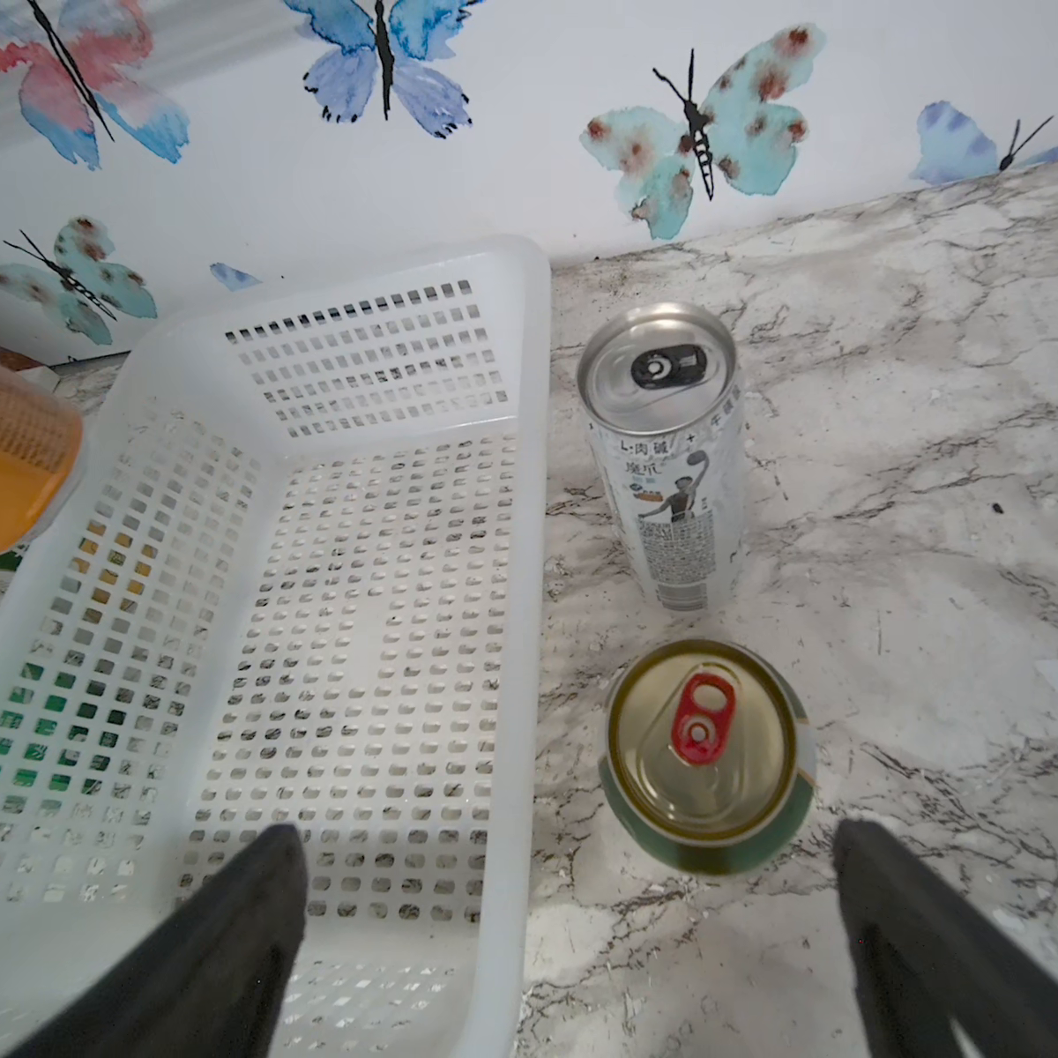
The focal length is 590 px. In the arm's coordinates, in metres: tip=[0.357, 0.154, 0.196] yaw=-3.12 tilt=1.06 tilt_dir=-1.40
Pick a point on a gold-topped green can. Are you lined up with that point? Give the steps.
Gold-topped green can: pixel (707, 756)
Going straight down, the gripper lands at: (667, 910)
Offset right in the picture ≈ 0.025 m
Offset up in the picture ≈ 0.031 m
Picture right, in the arm's axes = (cos(yaw), sin(yaw)) = (cos(-3.12), sin(-3.12)) = (-1.000, -0.022)
Picture up, in the arm's axes = (-sin(yaw), cos(yaw)) = (0.022, -1.000)
Move = offset right × picture right + offset up × picture up = 0.025 × (-1.000, -0.022) + 0.031 × (0.022, -1.000) = (-0.024, -0.032) m
New position = tip + move = (0.357, 0.154) + (-0.024, -0.032) = (0.333, 0.122) m
Length of the move = √((-0.024)² + (-0.032)²) = 0.040 m
Lined up (within 0.02 m)? 0.040 ≥ 0.02, so no
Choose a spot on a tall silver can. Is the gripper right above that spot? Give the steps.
Tall silver can: pixel (666, 459)
Going straight down, the gripper lands at: (667, 910)
Offset right in the picture ≈ 0.023 m
Offset up in the picture ≈ 0.113 m
Picture right, in the arm's axes = (cos(yaw), sin(yaw)) = (cos(-3.12), sin(-3.12)) = (-1.000, -0.022)
Picture up, in the arm's axes = (-sin(yaw), cos(yaw)) = (0.022, -1.000)
Move = offset right × picture right + offset up × picture up = 0.023 × (-1.000, -0.022) + 0.113 × (0.022, -1.000) = (-0.021, -0.114) m
New position = tip + move = (0.357, 0.154) + (-0.021, -0.114) = (0.336, 0.040) m
Length of the move = √((-0.021)² + (-0.114)²) = 0.116 m
Lined up (within 0.02 m)? 0.116 ≥ 0.02, so no
